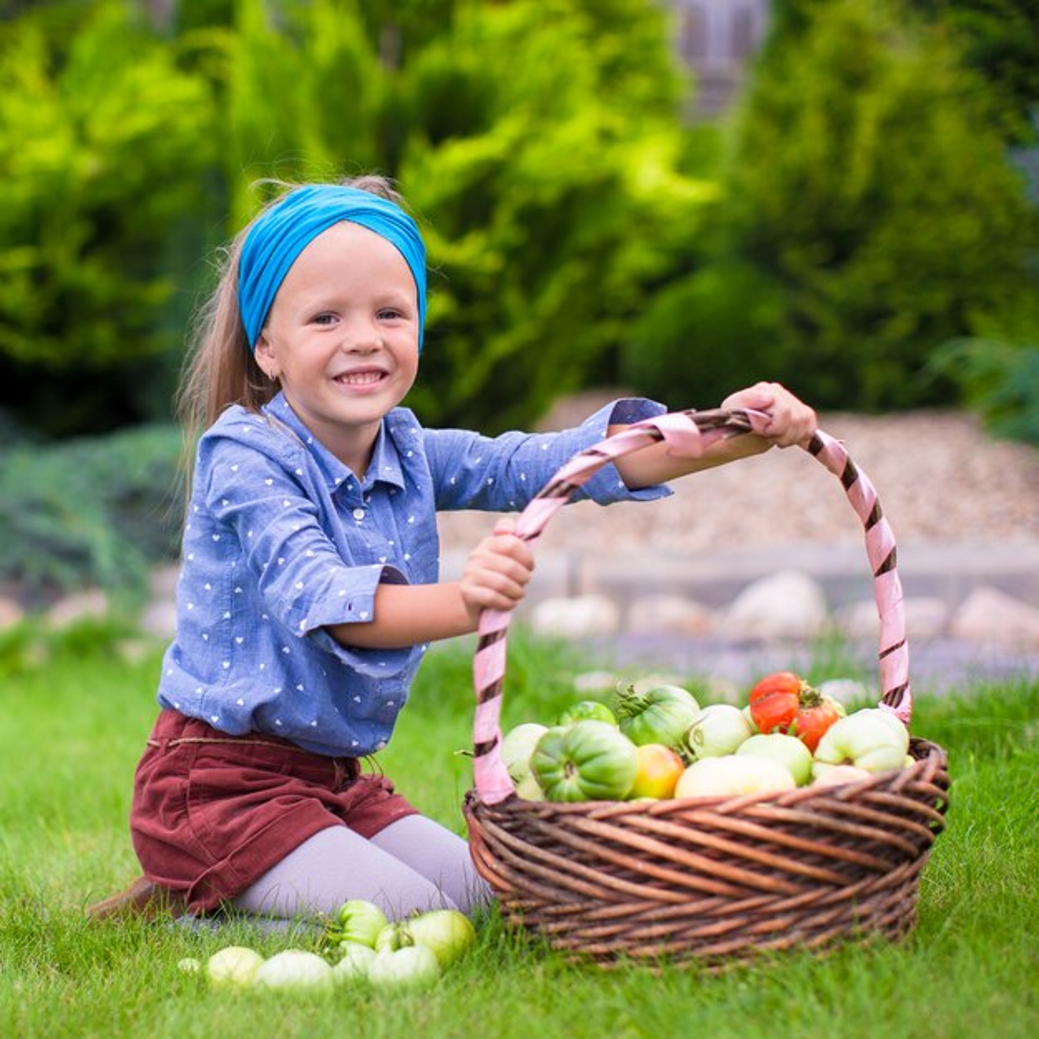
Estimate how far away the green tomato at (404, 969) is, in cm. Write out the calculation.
Endpoints: (366, 975), (440, 967)
True size: about 10.0 cm
Size in the image = sqrt((440 - 366)^2 + (975 - 967)^2) = 74 px
Focal length: about 1500 px
Depth = focal length * true size / size in the image = 1500 * 10.0 / 74 = 202.7 cm
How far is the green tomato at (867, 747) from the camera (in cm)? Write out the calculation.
Endpoints: (814, 751), (909, 751)
True size: about 13.6 cm
Size in the image = 909 - 814 = 95 px
Depth = focal length * true size / size in the image = 1500 * 13.6 / 95 = 214.7 cm
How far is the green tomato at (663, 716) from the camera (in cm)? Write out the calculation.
Endpoints: (616, 709), (700, 709)
True size: about 12.9 cm
Size in the image = 700 - 616 = 84 px
Depth = focal length * true size / size in the image = 1500 * 12.9 / 84 = 230.4 cm
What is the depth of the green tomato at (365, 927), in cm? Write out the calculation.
Endpoints: (337, 923), (388, 923)
True size: about 7.4 cm
Size in the image = 388 - 337 = 51 px
Depth = focal length * true size / size in the image = 1500 * 7.4 / 51 = 217.6 cm
